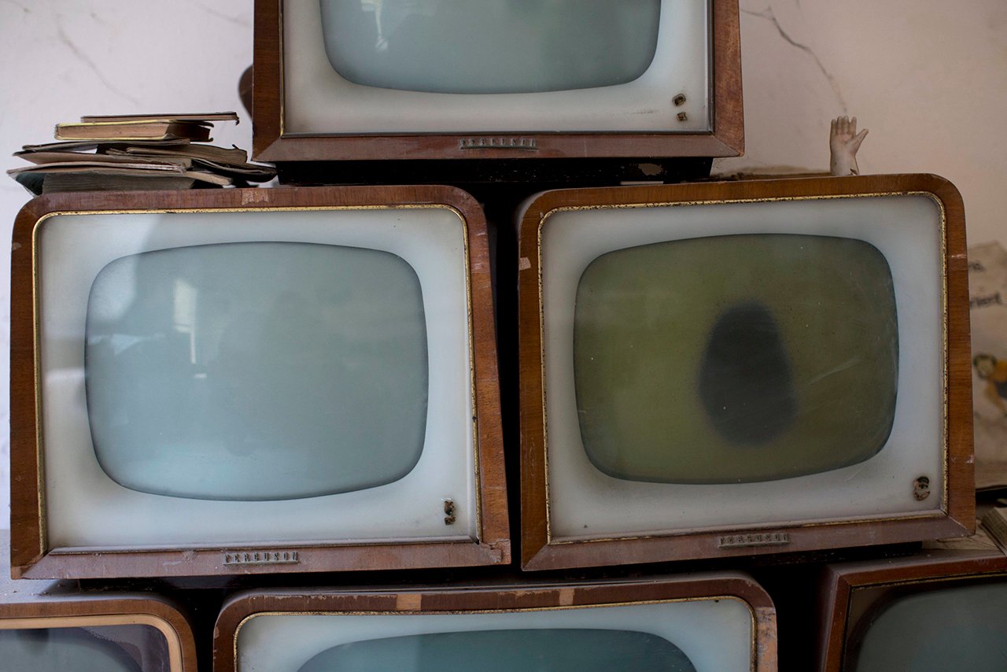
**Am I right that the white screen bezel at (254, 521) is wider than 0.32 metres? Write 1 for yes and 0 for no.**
1

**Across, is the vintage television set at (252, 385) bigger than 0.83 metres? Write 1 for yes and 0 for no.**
0

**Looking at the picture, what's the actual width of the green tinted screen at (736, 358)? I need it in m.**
0.35

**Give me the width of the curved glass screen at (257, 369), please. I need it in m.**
0.36

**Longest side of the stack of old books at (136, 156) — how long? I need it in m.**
0.29

